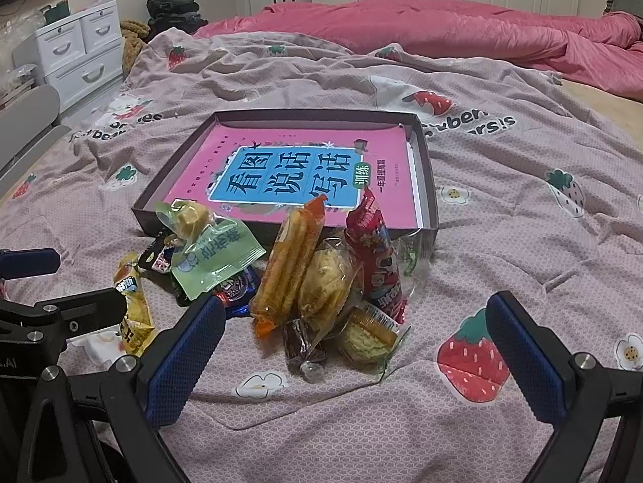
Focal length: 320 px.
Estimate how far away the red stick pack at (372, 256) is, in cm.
20.0
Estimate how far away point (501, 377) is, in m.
0.17
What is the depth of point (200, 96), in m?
0.52
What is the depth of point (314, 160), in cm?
38.4
